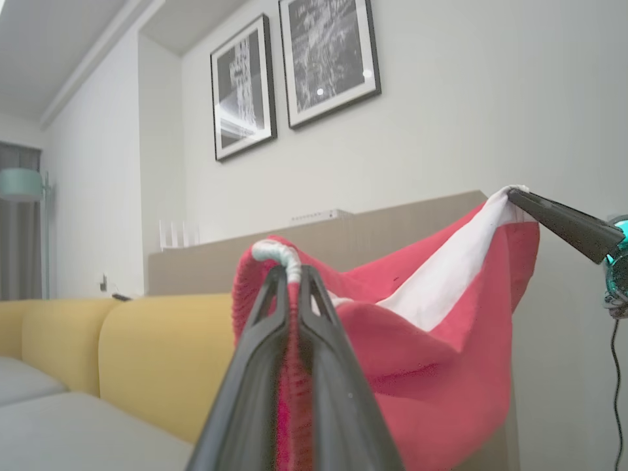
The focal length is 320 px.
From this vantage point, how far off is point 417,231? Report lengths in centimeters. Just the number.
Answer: 81.2
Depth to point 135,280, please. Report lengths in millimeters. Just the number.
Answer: 1610
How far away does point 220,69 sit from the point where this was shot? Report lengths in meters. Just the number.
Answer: 1.662
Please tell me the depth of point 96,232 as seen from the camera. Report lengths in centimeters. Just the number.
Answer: 194.2
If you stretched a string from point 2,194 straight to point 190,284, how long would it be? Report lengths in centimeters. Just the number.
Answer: 208.7
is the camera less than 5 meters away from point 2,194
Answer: Yes
